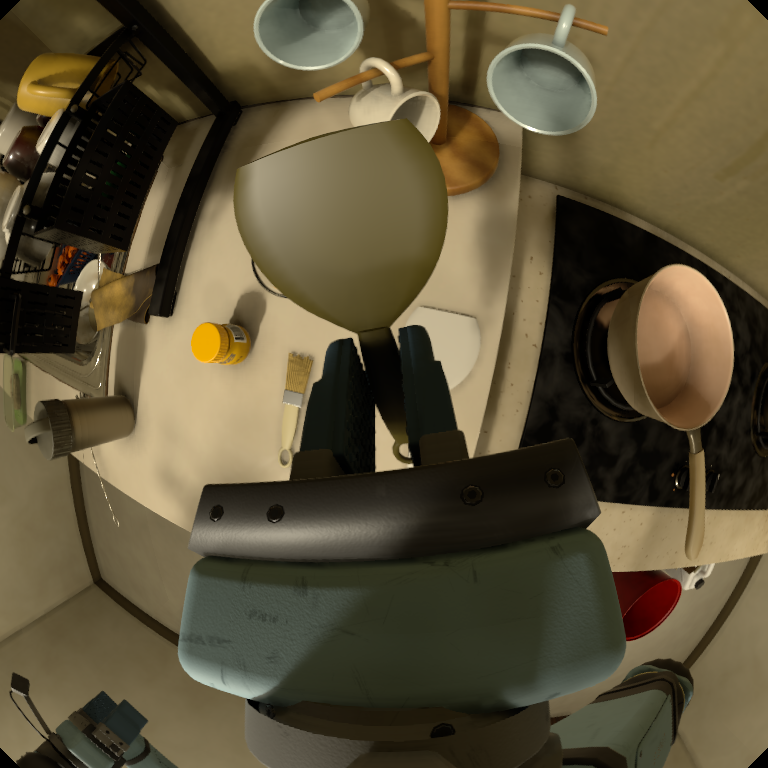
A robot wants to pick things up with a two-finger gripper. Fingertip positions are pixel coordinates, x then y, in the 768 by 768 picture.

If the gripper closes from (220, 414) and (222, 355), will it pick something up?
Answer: No

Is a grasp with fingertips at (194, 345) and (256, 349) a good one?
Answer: Yes

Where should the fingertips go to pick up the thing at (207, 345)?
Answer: [[221, 373], [227, 314]]

